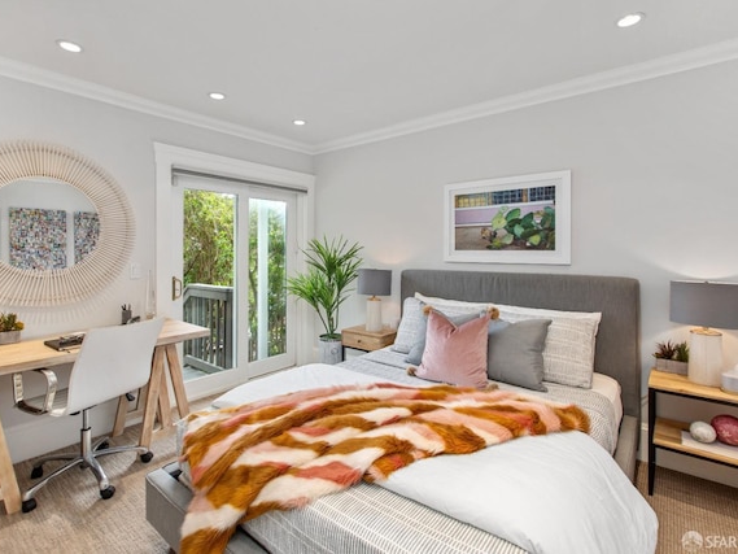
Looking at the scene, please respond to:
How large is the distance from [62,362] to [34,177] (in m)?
1.30

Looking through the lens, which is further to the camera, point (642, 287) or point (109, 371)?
point (642, 287)

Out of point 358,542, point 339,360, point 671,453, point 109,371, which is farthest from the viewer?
point 339,360

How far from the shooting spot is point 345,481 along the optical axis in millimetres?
1297

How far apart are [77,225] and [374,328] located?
97.5 inches

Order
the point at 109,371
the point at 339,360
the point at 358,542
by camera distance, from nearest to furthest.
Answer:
1. the point at 358,542
2. the point at 109,371
3. the point at 339,360

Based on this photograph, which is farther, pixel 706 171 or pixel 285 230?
pixel 285 230

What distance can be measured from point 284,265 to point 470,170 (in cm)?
218

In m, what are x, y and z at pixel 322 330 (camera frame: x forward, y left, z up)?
(4.55, 0.54, -0.61)

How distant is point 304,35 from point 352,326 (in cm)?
276

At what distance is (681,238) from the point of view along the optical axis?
2.56m

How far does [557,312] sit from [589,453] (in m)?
1.42

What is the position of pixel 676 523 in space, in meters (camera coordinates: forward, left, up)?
(2.13, -1.59, -1.28)

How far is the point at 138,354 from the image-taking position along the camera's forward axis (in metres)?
2.35

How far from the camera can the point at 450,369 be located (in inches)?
94.1

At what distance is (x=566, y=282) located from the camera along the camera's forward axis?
2.90 m

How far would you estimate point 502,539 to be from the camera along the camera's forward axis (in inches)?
43.8

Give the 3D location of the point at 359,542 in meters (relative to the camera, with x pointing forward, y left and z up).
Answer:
(1.13, 0.03, -0.75)

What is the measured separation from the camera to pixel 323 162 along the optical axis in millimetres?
4429

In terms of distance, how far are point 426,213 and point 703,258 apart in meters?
1.97

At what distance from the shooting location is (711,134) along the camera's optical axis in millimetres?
2466

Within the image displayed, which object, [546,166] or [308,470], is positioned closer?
[308,470]

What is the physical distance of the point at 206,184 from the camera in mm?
3582
